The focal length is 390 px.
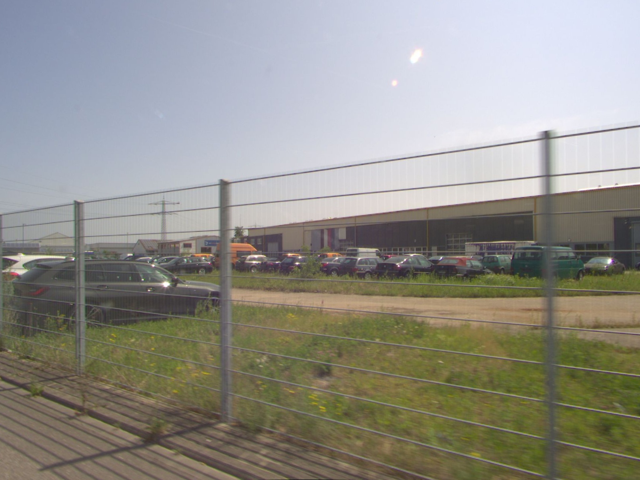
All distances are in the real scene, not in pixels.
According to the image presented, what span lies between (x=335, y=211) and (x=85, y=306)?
362 centimetres

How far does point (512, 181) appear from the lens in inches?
90.6

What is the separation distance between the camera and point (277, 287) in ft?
63.0

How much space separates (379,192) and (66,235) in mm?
4307

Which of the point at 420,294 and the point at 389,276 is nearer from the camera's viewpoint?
the point at 420,294

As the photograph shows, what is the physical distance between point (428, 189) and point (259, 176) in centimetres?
141

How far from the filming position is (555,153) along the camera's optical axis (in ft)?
7.08

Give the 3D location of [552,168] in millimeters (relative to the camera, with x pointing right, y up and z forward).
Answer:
(1250, 370, 2181)

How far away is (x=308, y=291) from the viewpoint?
18220 mm

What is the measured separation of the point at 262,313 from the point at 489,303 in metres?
8.73

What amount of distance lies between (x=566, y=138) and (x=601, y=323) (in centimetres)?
959

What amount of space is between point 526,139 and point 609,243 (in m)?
50.3

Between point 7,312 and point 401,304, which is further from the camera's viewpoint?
point 401,304

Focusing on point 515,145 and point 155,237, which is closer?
point 515,145

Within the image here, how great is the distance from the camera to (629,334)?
352 inches

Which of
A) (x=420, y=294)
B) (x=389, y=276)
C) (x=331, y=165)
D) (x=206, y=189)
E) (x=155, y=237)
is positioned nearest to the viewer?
(x=331, y=165)

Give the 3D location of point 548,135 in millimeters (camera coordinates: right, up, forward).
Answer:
(1232, 540, 2187)

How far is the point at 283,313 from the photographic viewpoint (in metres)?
9.80

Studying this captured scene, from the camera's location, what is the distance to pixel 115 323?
26.0 feet

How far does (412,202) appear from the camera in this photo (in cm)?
257

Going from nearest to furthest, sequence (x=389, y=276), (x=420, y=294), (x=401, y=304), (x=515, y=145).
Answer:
(x=515, y=145), (x=401, y=304), (x=420, y=294), (x=389, y=276)

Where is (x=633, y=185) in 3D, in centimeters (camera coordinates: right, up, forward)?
(3213, 532, 4178)

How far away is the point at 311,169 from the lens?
297 cm
